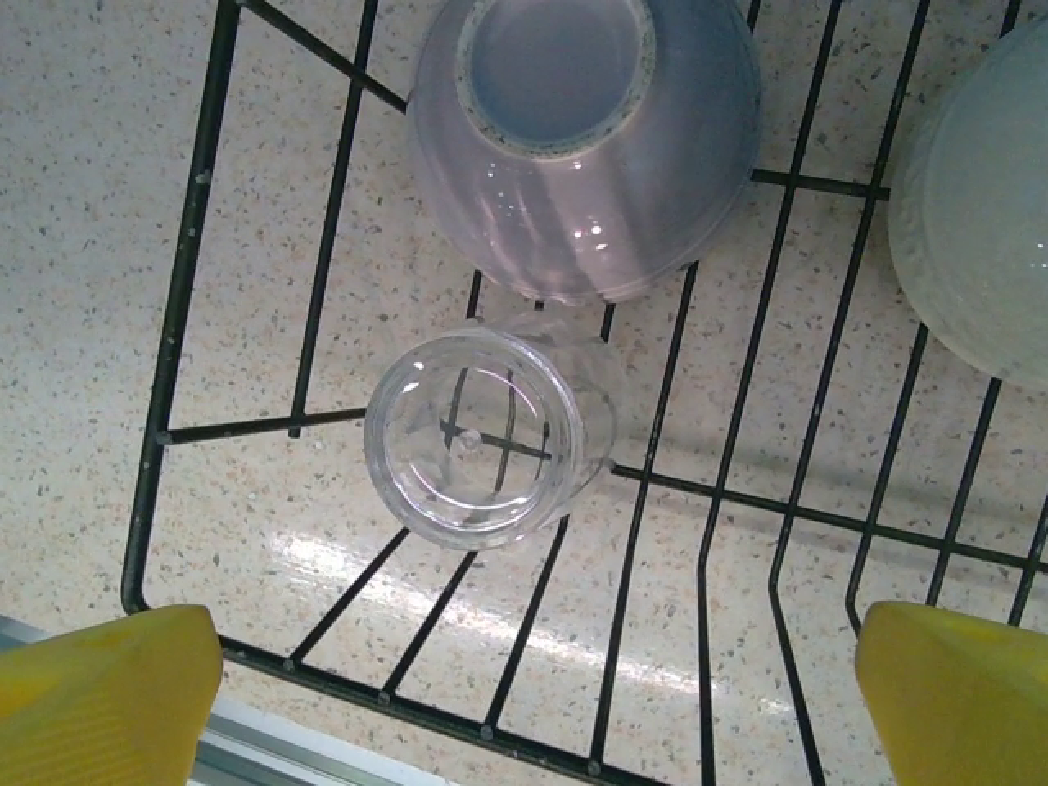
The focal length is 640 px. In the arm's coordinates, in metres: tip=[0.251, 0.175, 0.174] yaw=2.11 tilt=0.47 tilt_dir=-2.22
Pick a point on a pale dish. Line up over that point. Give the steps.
Pale dish: at (983, 197)
Spot straight below the gripper: (610, 478)
Error right in the image ≈ 0.101 m
Error up in the image ≈ 0.084 m
Image right, in the arm's axes = (cos(yaw), sin(yaw)) = (cos(2.11), sin(2.11)) = (-0.513, 0.858)
Image up, in the arm's axes = (-sin(yaw), cos(yaw)) = (-0.858, -0.513)
Move = error right × image right + error up × image up = 0.101 × (-0.513, 0.858) + 0.084 × (-0.858, -0.513) = (-0.124, 0.044) m
New position = tip + move = (0.251, 0.175) + (-0.124, 0.044) = (0.127, 0.219) m
Length of the move = √((-0.124)² + 0.044²) = 0.132 m
Lined up already (within 0.02 m)? 0.132 ≥ 0.02, so no
